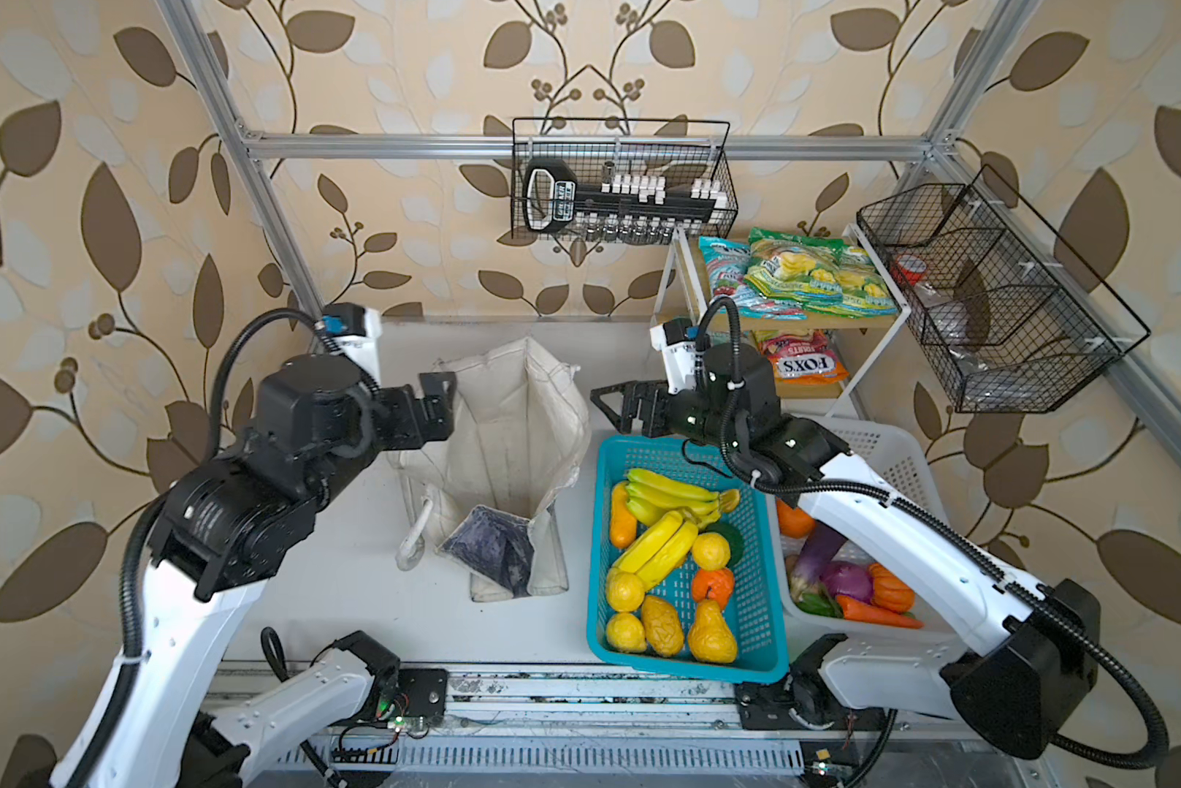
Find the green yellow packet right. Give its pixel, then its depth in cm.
(865, 291), 76.2 cm
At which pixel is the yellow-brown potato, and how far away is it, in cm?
(662, 617), 77.9 cm
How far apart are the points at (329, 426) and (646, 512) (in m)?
0.60
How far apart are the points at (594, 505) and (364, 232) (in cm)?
70.6
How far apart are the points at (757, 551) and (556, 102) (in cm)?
78.1
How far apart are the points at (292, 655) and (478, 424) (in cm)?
46.5
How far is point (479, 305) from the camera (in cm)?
121.5
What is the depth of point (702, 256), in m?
0.82
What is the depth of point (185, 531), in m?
0.36
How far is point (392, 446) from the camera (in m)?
0.52
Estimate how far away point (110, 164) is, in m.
0.68
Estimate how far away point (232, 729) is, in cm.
47.7
